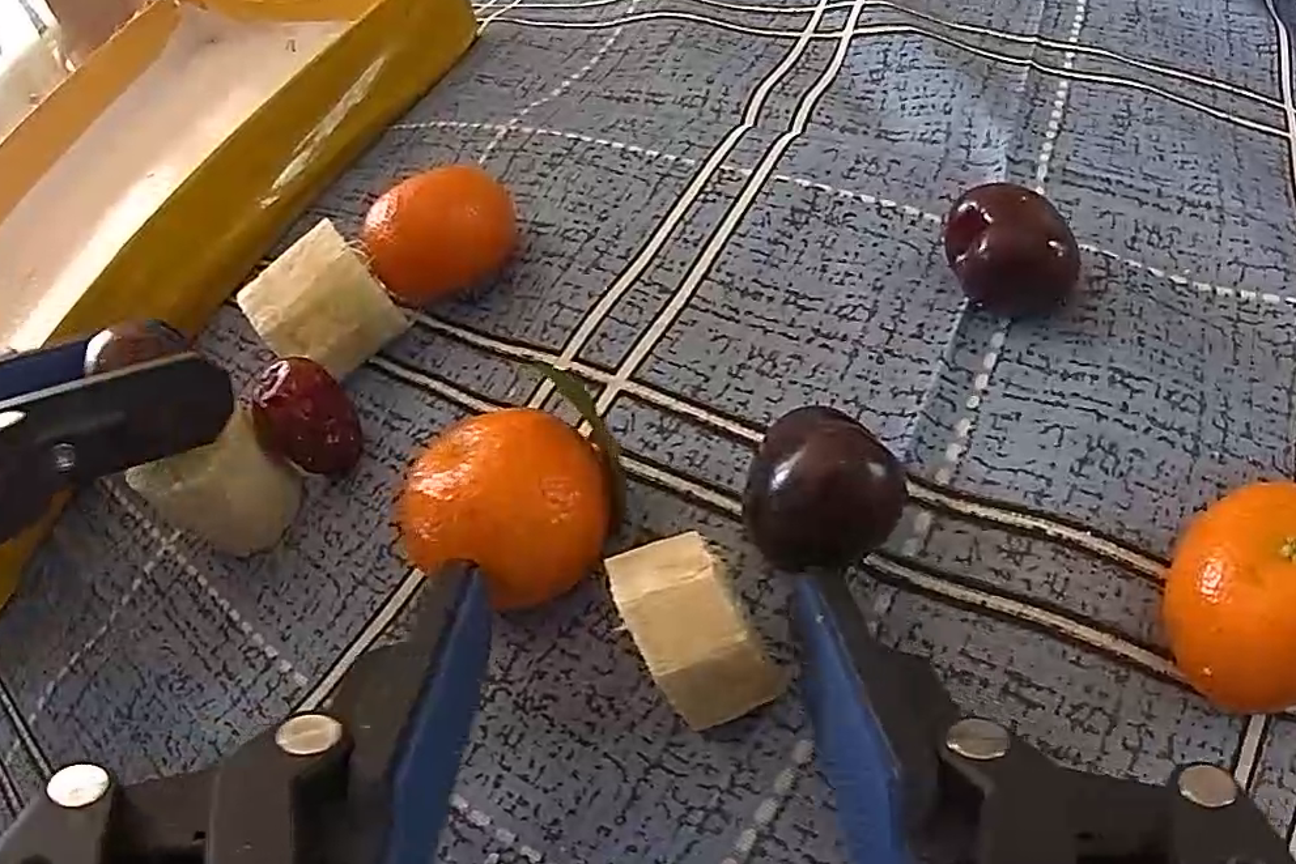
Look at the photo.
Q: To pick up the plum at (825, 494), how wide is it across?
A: 2.5 cm
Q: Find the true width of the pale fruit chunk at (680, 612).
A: 1.5 cm
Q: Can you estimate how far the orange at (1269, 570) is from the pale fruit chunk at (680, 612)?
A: 8.4 cm
